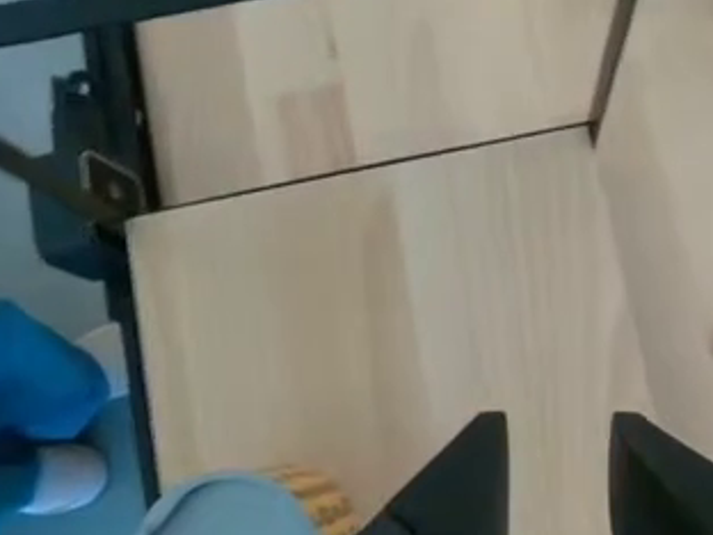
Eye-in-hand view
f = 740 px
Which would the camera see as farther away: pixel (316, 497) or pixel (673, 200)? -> That would be pixel (673, 200).
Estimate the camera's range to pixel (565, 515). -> Around 27.0 cm.
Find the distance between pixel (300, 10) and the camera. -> That's 39.4 cm.
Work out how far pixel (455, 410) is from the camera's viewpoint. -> Looks like 28.8 cm.
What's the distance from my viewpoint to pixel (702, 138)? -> It's 33.5 cm away.
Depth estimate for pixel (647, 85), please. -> Its depth is about 34.6 cm.
